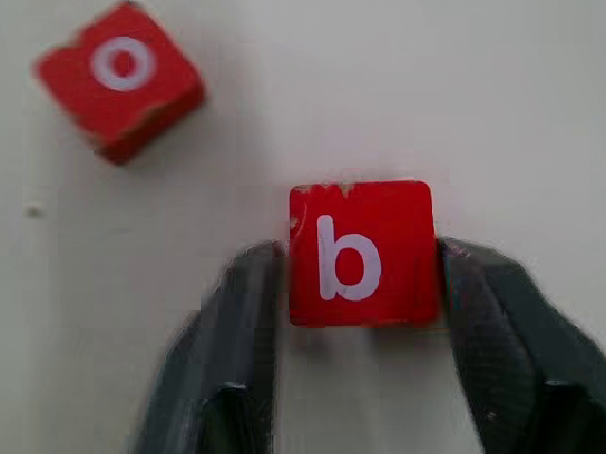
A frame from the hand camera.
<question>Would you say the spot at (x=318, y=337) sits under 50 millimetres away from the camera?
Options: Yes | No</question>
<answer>No</answer>
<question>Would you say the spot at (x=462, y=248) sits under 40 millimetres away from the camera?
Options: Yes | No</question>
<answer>No</answer>
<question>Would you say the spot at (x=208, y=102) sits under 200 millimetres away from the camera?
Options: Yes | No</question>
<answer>Yes</answer>
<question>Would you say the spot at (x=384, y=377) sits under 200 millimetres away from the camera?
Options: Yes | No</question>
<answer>Yes</answer>
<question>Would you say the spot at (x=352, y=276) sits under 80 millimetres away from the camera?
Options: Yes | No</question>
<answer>No</answer>
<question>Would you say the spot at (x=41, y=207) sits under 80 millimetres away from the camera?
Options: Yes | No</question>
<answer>No</answer>
